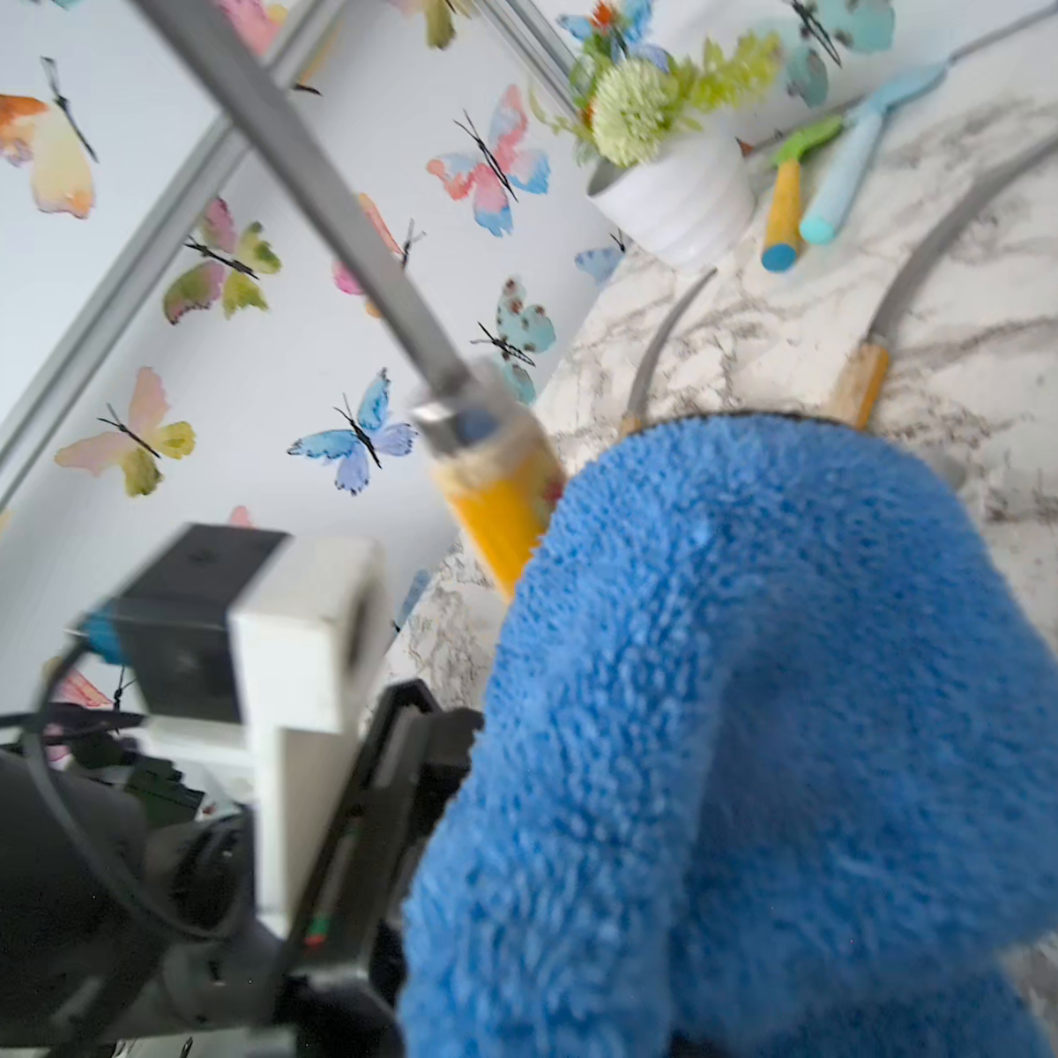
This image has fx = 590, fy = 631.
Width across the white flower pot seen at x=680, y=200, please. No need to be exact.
Somewhere near 12 cm.
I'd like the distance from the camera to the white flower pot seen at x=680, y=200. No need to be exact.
Its depth is about 50 cm.
